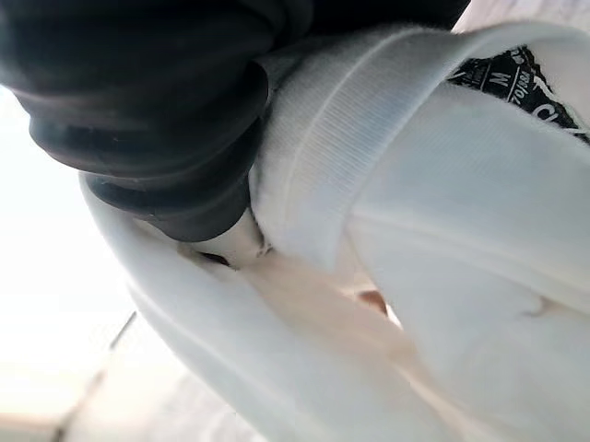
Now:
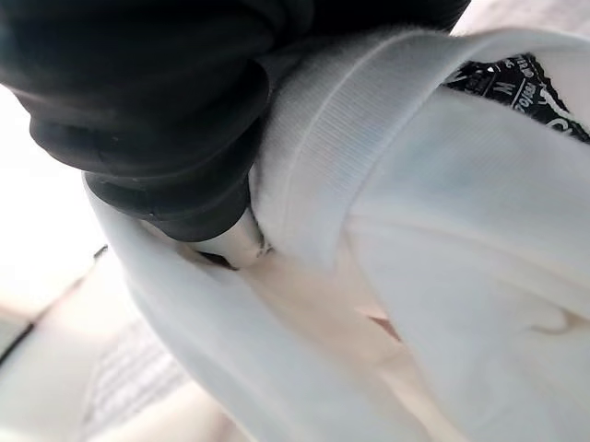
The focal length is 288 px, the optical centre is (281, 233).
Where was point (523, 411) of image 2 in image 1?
out of view
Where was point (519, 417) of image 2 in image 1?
out of view
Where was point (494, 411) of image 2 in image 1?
out of view
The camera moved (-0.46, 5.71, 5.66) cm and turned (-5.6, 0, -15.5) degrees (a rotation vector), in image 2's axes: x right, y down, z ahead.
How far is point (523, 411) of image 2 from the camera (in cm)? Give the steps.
In image 1: out of view, so can't triangulate
Estimated depth ≈ 10.4 cm
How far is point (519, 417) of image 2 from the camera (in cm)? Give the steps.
In image 1: out of view, so can't triangulate
Estimated depth ≈ 10.5 cm
